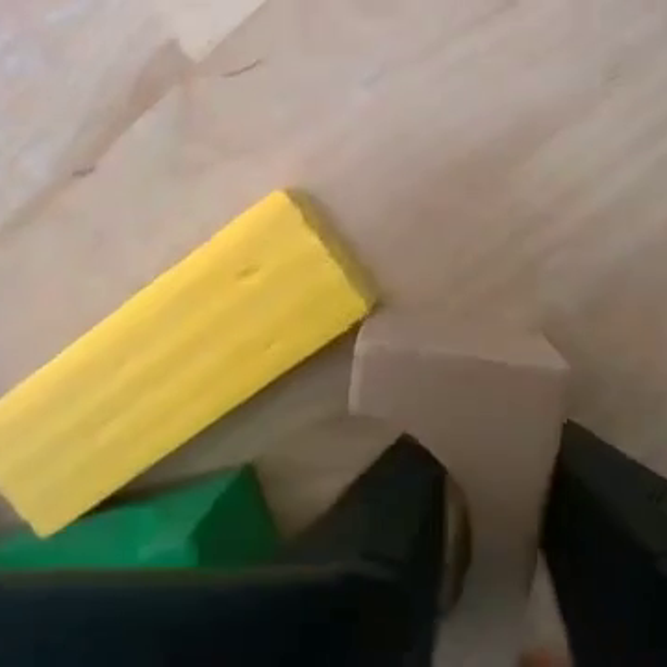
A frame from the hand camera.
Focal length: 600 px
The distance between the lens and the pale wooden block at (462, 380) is 8 cm.
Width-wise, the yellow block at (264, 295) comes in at 2 cm.
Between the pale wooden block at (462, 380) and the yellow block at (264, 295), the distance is 3 cm.
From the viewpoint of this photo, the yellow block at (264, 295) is 9 cm away.
